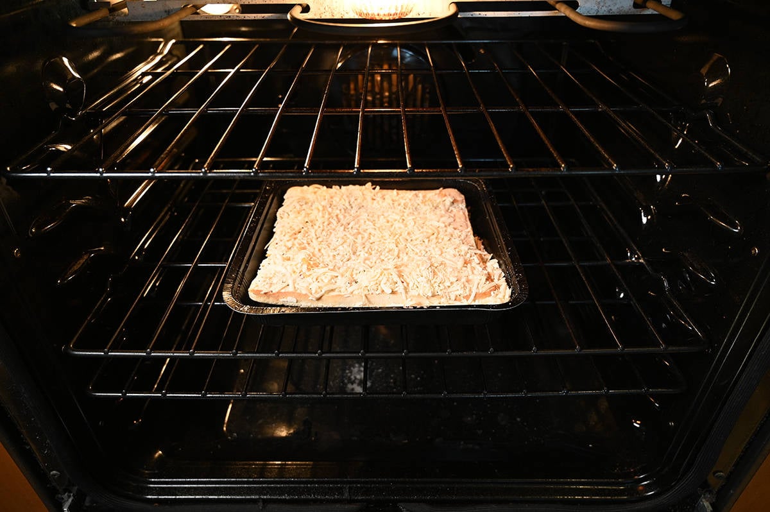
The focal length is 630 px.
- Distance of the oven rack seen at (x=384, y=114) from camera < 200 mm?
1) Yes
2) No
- 2) No
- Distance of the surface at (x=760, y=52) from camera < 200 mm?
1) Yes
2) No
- 2) No
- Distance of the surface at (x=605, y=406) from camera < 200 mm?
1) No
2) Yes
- 1) No
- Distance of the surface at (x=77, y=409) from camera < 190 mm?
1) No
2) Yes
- 1) No
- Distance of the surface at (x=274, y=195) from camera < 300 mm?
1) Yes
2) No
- 2) No
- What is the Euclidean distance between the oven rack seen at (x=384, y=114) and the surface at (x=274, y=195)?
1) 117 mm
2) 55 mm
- 1) 117 mm
